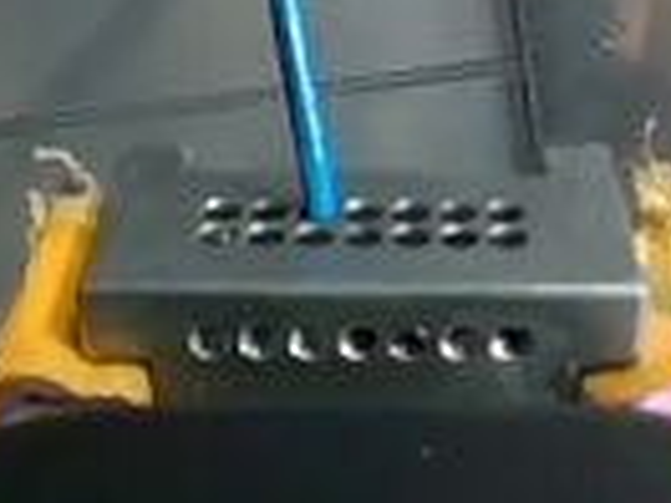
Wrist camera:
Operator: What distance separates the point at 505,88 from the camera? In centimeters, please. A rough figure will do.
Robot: 31 centimeters.
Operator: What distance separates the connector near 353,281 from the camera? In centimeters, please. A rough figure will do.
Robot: 12 centimeters.
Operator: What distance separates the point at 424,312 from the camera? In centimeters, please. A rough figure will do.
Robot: 12 centimeters.
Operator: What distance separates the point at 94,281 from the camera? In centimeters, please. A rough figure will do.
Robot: 12 centimeters.
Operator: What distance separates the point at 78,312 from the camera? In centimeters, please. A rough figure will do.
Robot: 12 centimeters.
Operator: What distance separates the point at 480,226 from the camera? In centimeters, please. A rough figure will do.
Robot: 12 centimeters.
